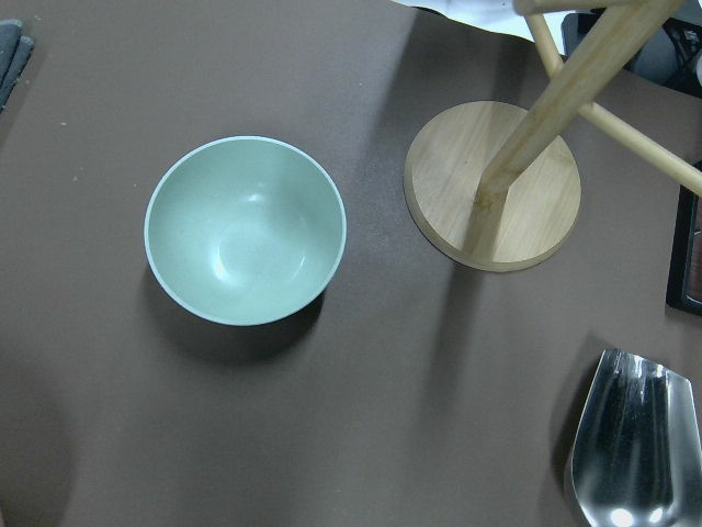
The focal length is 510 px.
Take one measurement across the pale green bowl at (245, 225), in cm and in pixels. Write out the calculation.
Physical size ≈ 13.3 cm
Opposite edges: (145, 230), (344, 230)
Size in the image = 344 - 145 = 199 px
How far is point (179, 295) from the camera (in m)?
0.329
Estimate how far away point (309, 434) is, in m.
0.363
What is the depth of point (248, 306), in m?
0.364
